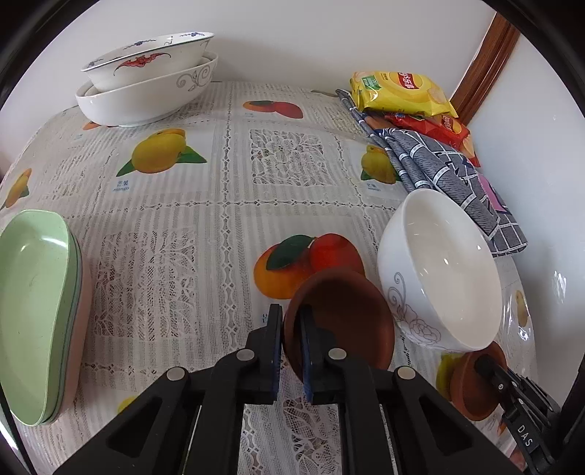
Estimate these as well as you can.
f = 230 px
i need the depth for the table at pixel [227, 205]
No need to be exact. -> 17 cm
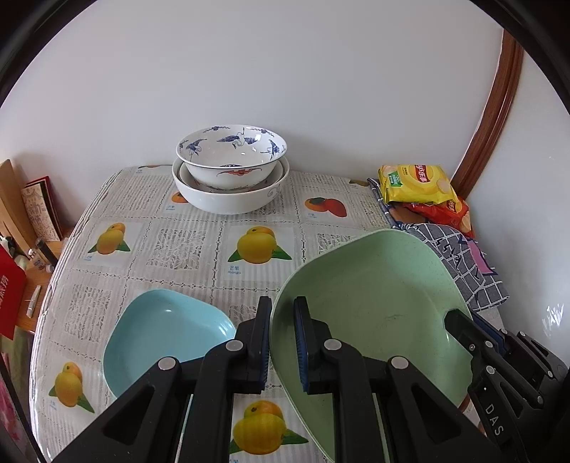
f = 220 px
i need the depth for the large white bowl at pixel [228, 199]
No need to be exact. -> 29 cm
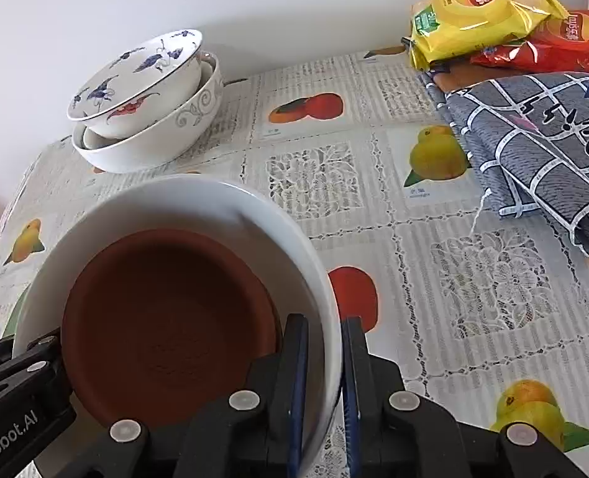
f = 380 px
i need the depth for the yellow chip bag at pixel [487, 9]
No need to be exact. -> 31 cm
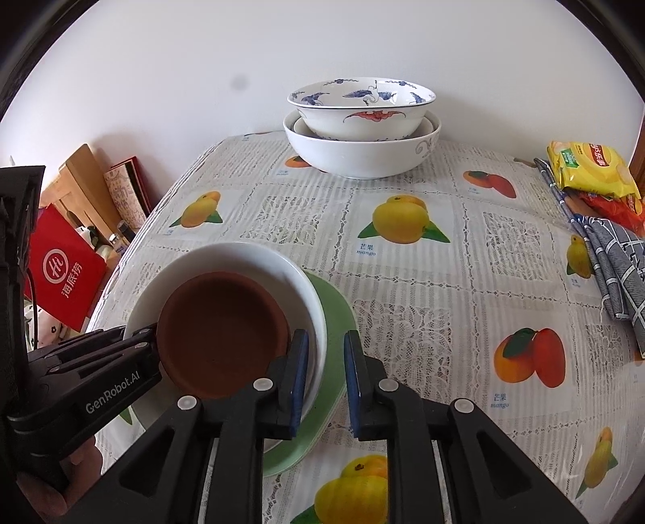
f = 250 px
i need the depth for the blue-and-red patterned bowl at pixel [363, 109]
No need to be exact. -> 19 cm
